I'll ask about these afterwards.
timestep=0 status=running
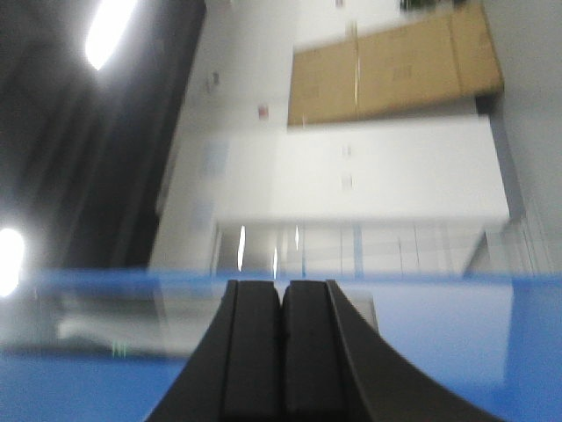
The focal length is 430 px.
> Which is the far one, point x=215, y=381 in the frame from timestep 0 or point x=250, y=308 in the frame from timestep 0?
Point x=250, y=308 in the frame from timestep 0
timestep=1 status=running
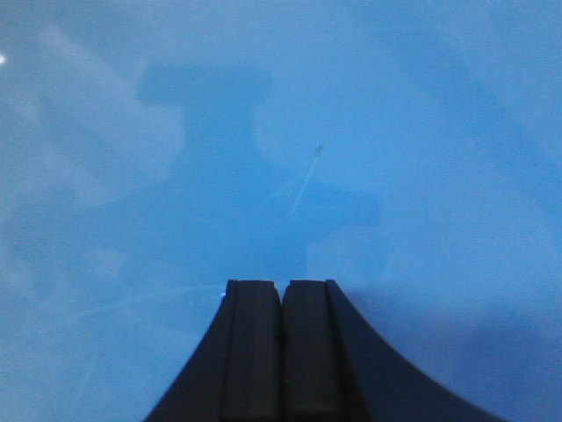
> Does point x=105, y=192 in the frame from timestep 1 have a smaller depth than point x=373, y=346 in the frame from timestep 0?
No
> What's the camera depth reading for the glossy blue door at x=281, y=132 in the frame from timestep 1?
144 mm
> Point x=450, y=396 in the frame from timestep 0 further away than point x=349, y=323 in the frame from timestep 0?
No
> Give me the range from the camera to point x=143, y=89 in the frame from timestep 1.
149 mm
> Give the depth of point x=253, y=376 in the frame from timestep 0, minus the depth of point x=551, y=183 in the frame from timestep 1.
-54 mm
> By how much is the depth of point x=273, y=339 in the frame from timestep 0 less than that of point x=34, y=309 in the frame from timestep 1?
54 mm
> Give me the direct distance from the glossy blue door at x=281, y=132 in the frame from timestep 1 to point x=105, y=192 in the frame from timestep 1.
63 mm
